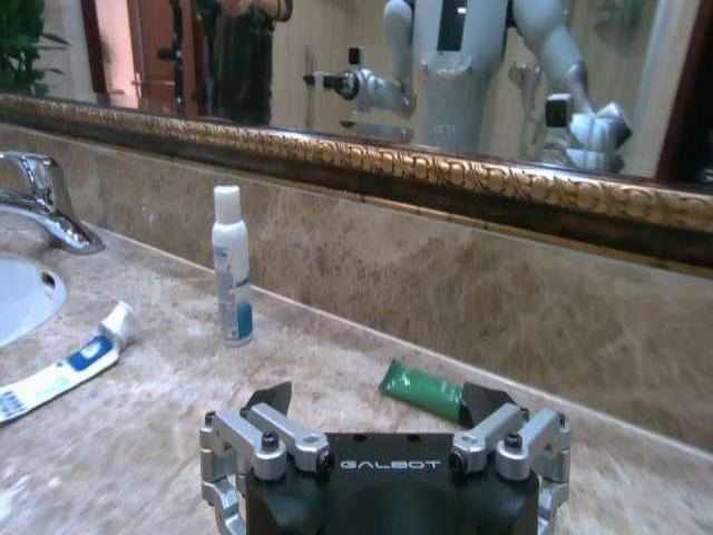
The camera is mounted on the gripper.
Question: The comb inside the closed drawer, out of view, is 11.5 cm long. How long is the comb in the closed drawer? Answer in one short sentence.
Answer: The comb is 11.5 cm long.

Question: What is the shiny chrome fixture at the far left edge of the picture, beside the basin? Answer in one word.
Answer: Faucet

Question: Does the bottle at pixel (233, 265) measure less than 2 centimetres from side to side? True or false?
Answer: False.

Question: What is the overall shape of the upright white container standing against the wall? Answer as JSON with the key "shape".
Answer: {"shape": "cylinder"}

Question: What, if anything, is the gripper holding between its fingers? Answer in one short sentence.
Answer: The gripper isn't holding anything between its fingers.

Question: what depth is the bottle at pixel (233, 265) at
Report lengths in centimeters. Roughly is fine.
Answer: 40 centimetres.

